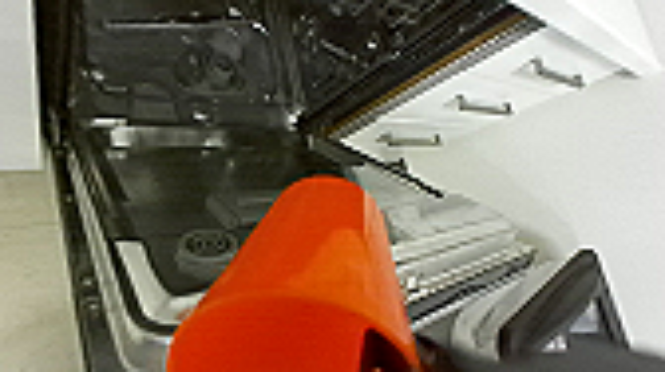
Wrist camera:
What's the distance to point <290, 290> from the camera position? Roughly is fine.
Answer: The depth is 10 centimetres.
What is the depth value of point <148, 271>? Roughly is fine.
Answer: The depth is 30 centimetres.
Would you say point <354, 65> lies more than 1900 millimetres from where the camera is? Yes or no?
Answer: no
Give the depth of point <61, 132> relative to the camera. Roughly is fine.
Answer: Estimated at 65 centimetres.
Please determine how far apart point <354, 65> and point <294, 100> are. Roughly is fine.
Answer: roughly 25 centimetres
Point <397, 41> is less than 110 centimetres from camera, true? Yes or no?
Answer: yes
